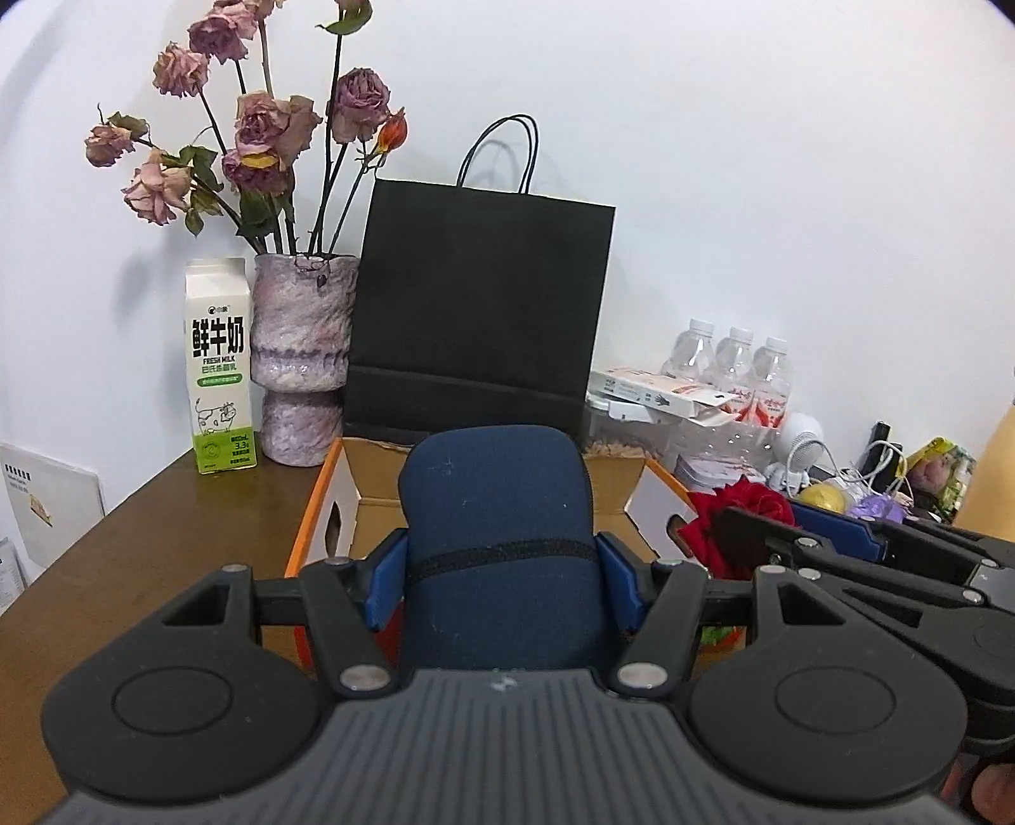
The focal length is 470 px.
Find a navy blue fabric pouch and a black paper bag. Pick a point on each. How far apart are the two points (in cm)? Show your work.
Navy blue fabric pouch: pixel (494, 495), depth ≈ 14.5 cm
Black paper bag: pixel (481, 305), depth ≈ 46.5 cm
Difference across the image ≈ 14.2 cm
Depth difference = 46.5 - 14.5 = 32.0 cm
Straight-line distance = √(difference across the image² + depth difference²) = √(14.2² + 32.0²) = 35.0 cm
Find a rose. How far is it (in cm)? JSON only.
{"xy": [770, 504], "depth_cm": 17.3}
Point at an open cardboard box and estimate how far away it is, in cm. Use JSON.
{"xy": [316, 508], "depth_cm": 30.9}
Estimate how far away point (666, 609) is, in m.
0.080
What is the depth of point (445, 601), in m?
0.121
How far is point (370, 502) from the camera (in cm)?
45.5
